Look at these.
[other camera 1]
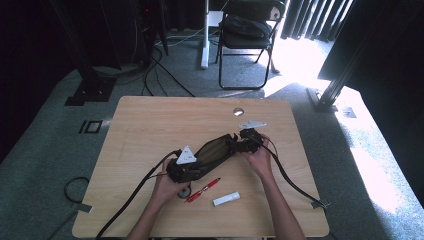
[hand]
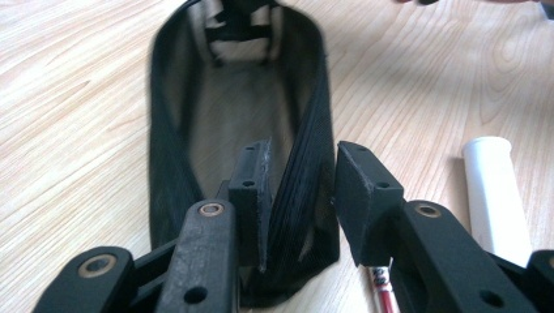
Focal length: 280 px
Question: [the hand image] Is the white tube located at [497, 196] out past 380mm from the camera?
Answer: no

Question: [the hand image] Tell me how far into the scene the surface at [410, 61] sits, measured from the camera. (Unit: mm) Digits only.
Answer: 257

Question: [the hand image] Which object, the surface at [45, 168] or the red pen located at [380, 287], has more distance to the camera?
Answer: surface at [45, 168]

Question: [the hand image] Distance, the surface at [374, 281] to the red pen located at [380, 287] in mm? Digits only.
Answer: 4

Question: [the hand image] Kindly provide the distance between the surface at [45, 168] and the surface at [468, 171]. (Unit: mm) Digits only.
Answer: 272

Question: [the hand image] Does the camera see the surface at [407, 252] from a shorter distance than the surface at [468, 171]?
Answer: yes

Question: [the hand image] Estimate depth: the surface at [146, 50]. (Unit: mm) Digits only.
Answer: 255

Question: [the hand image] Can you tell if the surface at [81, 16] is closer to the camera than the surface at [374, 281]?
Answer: no

